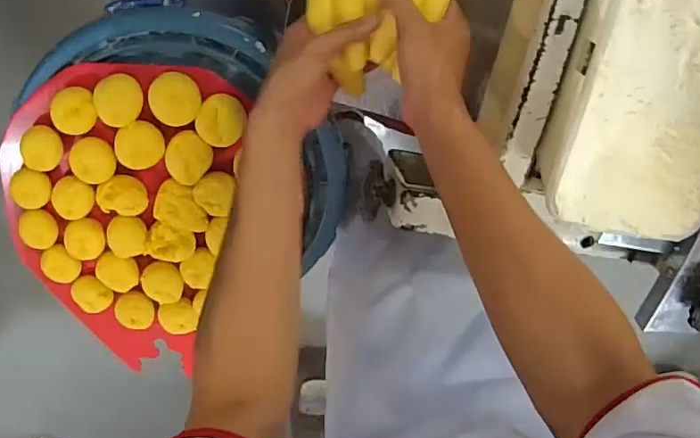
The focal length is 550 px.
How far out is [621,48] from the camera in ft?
1.382

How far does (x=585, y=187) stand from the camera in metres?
0.476

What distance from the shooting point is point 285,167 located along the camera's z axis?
45.6cm

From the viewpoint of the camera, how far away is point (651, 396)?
25.9 cm

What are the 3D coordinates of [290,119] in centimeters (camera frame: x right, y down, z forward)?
(-5.0, -8.3, 45.5)

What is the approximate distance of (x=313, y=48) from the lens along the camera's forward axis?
44.3cm

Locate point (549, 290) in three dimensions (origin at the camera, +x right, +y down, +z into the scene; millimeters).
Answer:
(126, 47, 329)

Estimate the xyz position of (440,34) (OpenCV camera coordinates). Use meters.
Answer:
(0.076, -0.152, 0.435)

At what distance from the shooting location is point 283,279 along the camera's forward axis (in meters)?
0.447

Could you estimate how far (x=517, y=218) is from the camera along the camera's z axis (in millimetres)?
355

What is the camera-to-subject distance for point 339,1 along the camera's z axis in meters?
0.456

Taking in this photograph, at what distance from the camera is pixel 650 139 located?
18.31 inches
